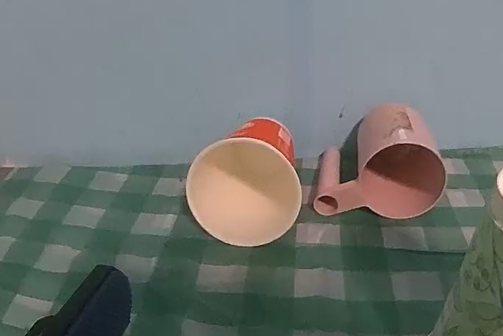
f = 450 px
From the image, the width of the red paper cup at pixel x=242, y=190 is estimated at 9 centimetres.
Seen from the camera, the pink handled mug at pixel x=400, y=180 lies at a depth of 41 centimetres.
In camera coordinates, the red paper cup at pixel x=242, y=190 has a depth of 37 centimetres.
